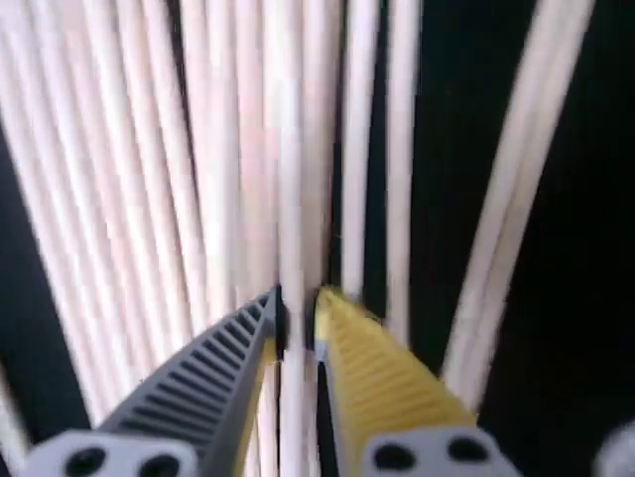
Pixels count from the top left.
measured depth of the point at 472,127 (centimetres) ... 12.0
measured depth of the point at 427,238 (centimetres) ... 13.5
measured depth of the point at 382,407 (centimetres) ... 8.6
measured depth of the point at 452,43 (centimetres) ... 11.1
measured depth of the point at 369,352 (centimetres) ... 10.3
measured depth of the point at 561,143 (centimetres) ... 12.0
